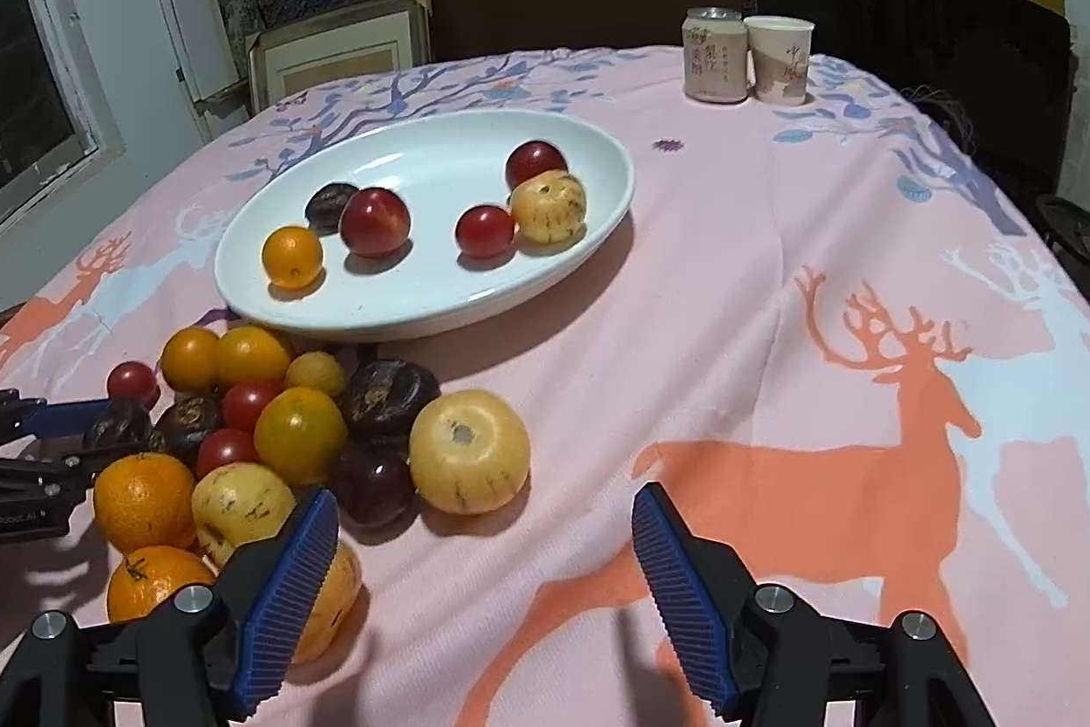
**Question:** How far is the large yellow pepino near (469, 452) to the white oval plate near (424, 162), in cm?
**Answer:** 29.0

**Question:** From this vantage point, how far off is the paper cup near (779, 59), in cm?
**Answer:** 40.0

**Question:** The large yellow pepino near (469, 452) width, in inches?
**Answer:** 1.6

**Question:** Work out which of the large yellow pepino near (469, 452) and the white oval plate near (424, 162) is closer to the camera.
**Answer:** large yellow pepino

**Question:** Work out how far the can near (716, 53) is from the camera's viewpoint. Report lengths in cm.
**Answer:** 41.1

